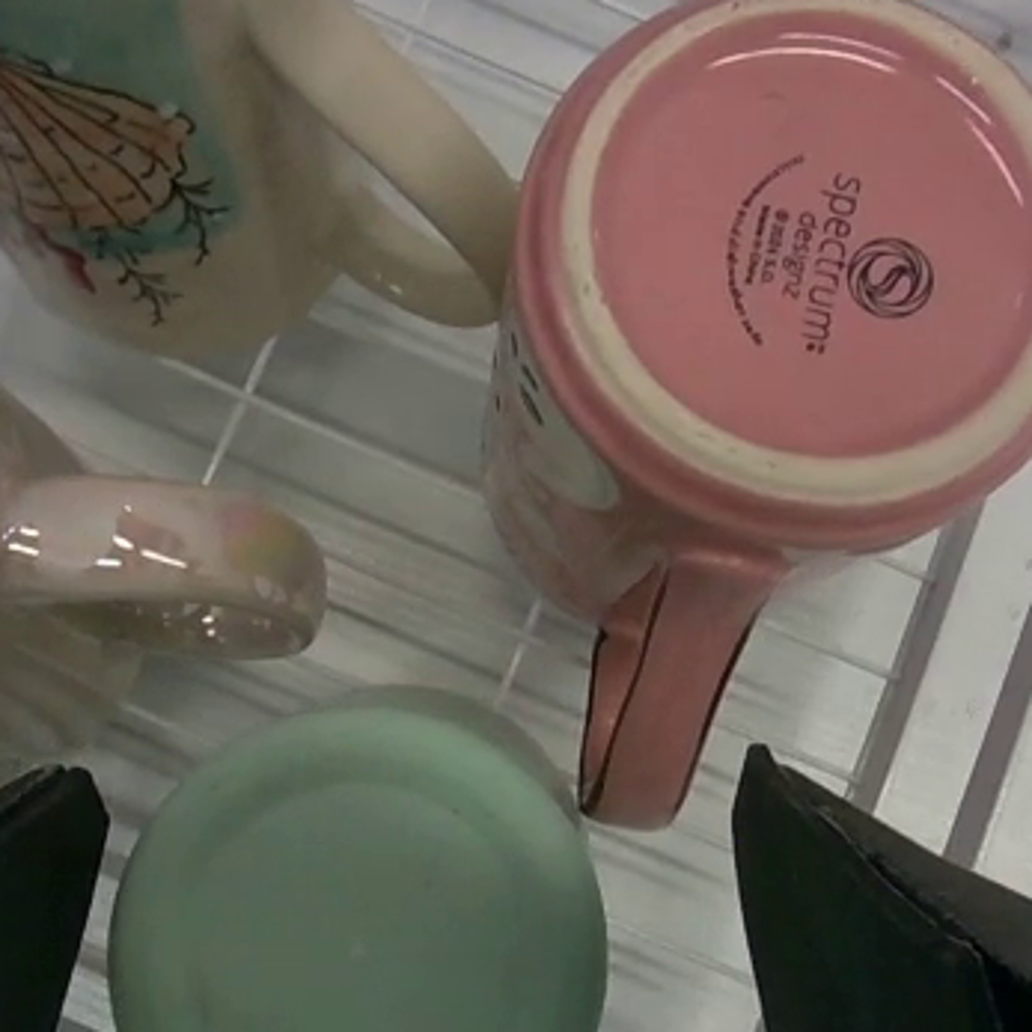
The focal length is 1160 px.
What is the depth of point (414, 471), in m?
0.320
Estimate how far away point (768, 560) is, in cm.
16.6
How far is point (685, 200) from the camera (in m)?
0.161
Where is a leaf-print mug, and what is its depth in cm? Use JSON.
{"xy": [801, 313], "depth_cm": 16.0}
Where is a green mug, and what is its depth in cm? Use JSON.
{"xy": [361, 923], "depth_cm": 14.2}
